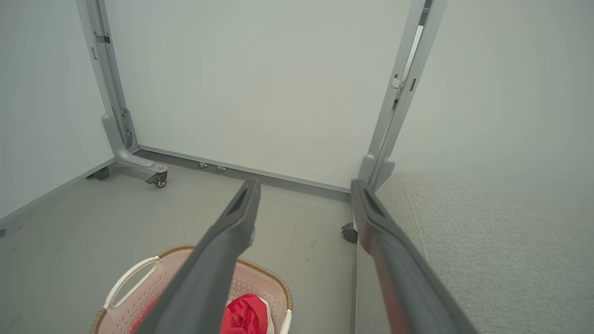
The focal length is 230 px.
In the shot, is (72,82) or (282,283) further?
(72,82)

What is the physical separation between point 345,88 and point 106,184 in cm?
94.5

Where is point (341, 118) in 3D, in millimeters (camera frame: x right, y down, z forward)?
(151, -155, 751)

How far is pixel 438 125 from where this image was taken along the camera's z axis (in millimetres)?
696

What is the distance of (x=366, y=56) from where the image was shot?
0.654 m

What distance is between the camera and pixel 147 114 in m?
0.887

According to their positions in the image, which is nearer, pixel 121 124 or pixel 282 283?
pixel 282 283

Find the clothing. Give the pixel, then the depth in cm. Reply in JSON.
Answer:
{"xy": [244, 315], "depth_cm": 42.1}

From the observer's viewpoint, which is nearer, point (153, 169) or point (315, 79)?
point (315, 79)

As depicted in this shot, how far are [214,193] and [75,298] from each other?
474 mm

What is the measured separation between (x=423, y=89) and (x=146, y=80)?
93.8cm

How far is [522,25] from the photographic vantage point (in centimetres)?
54.0

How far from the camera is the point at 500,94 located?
0.622m

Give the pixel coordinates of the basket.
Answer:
(129, 283)

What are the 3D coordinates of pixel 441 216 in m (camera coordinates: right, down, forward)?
(0.235, 0.083, 0.363)

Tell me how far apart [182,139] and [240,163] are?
0.824ft

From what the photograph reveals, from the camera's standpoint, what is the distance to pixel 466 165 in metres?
0.734

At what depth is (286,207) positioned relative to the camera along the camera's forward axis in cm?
85.3

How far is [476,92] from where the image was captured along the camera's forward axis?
0.634 metres
